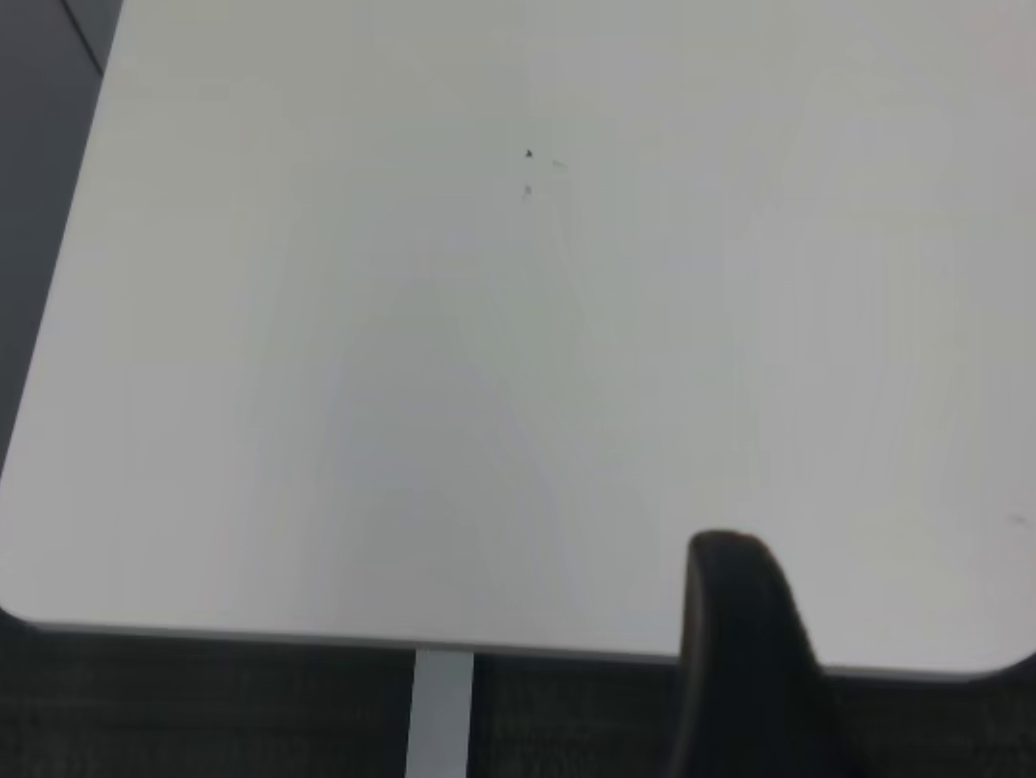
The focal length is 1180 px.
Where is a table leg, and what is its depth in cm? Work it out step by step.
Position in the image: (440, 728)
Edge pixels: (410, 722), (468, 725)
Size in pixels = √((468 - 410)² + (725 - 722)²) = 58 px
Physical size ≈ 6.3 cm
Depth = focal length · physical size / size in pixels = 1180 · 6.3 / 58 = 128.2 cm
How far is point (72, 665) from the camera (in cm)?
136.2
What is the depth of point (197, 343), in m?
0.536
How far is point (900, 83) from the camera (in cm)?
57.2
